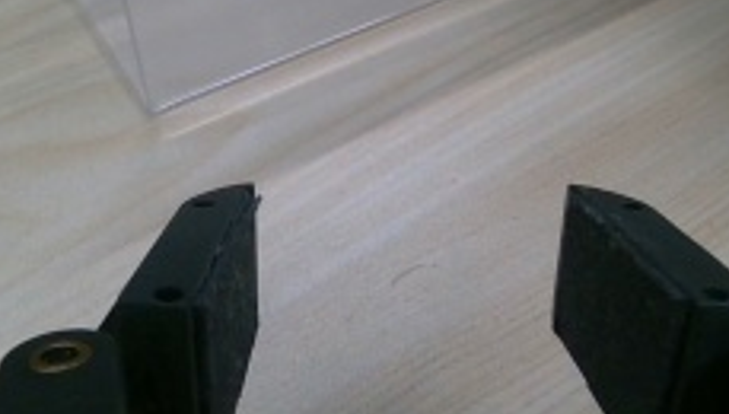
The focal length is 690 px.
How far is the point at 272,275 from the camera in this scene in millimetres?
153

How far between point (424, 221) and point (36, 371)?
10.8cm

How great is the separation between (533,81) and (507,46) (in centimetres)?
1.5

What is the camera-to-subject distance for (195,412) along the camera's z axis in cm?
7.7

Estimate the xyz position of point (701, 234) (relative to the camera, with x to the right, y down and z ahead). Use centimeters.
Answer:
(8.4, 0.7, 17.1)

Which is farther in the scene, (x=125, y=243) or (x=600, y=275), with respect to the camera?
(x=125, y=243)

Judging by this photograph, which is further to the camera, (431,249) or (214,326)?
(431,249)

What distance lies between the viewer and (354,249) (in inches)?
6.25

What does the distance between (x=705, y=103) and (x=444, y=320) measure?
0.11 meters

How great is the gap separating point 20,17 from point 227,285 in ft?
0.46

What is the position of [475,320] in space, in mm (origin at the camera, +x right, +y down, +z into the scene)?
(25, 25, 152)

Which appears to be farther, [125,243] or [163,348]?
[125,243]

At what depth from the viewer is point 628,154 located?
0.602 ft

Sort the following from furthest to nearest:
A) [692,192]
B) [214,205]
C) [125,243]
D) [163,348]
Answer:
[692,192]
[125,243]
[214,205]
[163,348]

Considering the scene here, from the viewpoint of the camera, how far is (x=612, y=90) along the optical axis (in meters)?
0.20

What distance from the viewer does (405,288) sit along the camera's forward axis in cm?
15.4

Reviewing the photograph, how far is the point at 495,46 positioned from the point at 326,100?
0.178 feet

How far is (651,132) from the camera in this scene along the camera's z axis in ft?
0.62

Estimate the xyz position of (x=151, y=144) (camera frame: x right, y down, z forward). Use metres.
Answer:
(-0.052, -0.015, 0.170)

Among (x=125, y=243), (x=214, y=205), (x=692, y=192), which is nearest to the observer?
(x=214, y=205)

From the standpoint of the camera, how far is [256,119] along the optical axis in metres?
0.18

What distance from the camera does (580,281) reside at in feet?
0.32

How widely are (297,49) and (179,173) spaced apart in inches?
1.89
